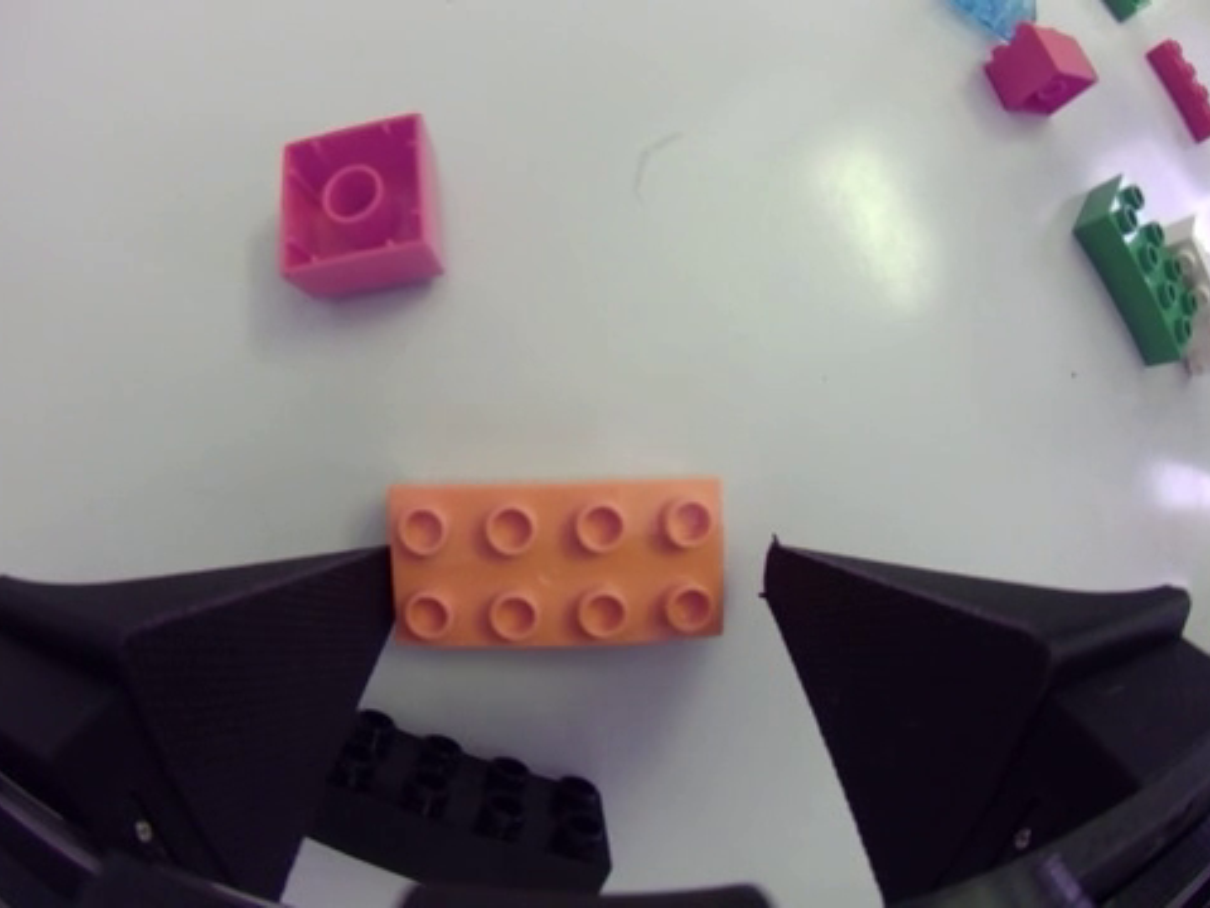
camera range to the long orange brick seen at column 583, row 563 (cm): 10.4
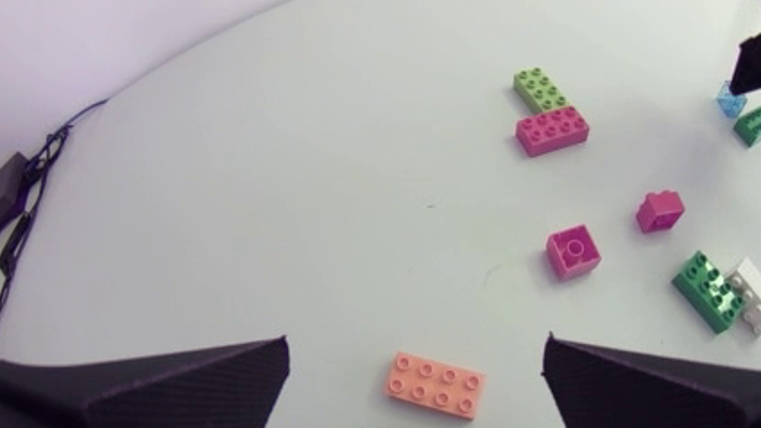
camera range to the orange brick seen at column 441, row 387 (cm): 25.6
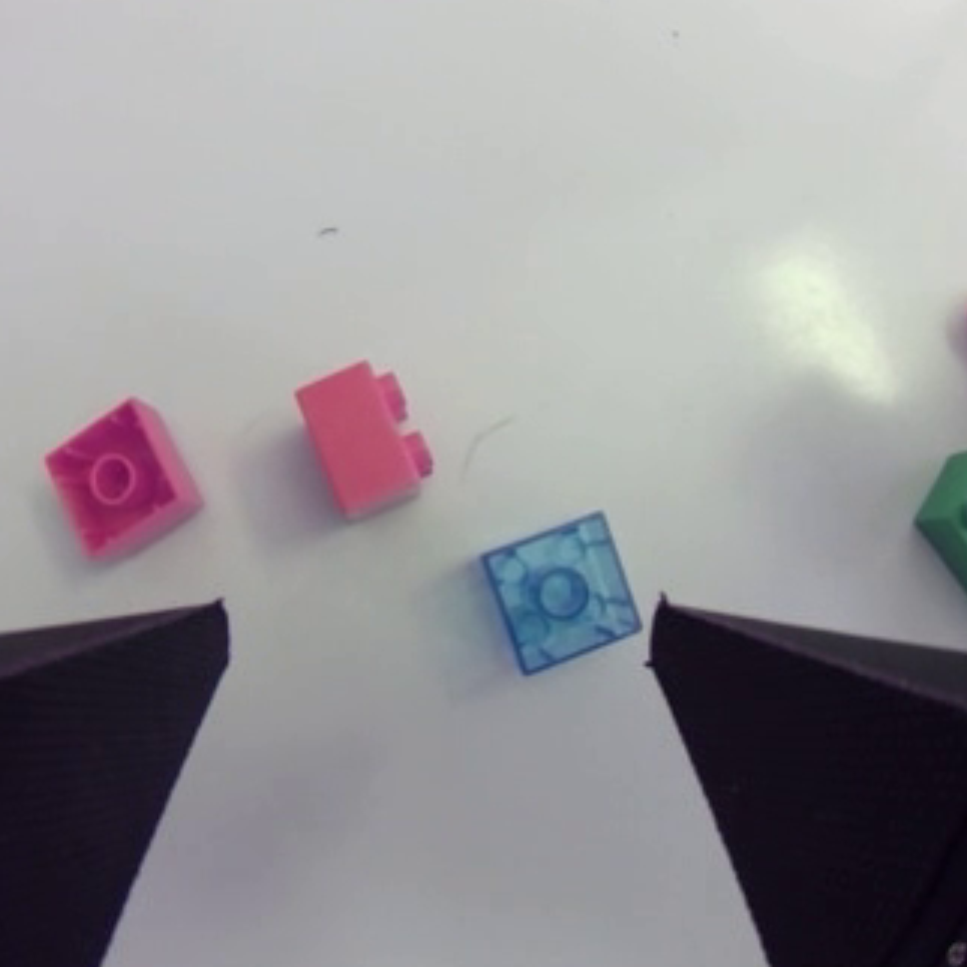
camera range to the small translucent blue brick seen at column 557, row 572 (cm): 15.9
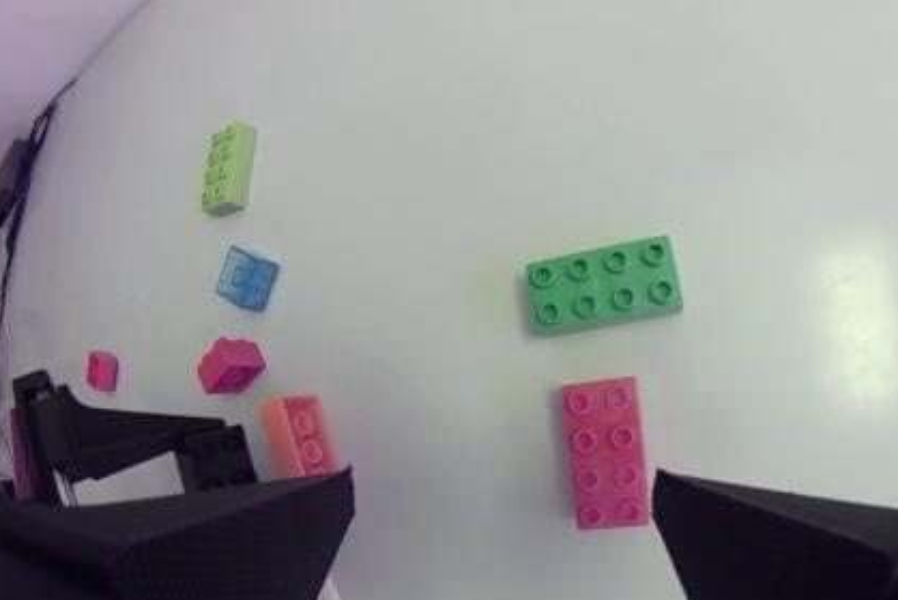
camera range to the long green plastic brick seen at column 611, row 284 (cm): 19.8
